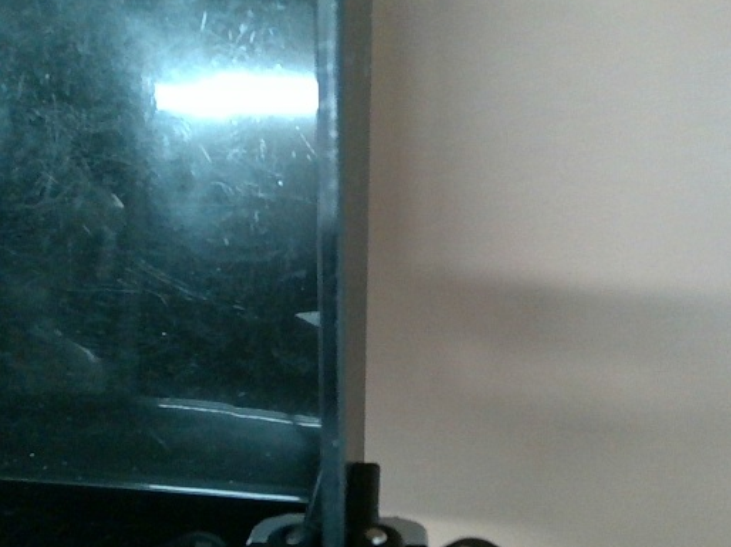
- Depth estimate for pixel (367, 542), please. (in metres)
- 0.114 metres.
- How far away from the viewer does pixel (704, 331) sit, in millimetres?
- 257 millimetres.
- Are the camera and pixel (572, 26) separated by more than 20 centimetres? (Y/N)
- Y.
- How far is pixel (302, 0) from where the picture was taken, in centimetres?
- 18.2 centimetres.
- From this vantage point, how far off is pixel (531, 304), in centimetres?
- 26.5 centimetres.
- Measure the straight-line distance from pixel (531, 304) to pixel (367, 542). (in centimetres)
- 17.6 centimetres.
